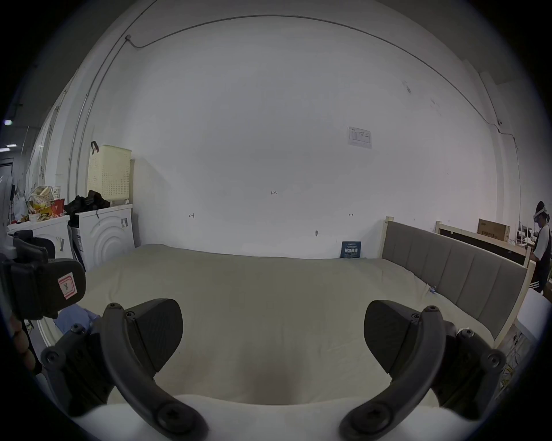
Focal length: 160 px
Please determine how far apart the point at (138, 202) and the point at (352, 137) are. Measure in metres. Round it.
~1.94 metres

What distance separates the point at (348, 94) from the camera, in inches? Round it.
~41 inches

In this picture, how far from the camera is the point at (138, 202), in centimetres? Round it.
~116 centimetres

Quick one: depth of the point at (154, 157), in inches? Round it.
~43 inches

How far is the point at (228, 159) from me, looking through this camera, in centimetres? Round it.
~113 centimetres

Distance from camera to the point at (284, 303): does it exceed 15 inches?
yep

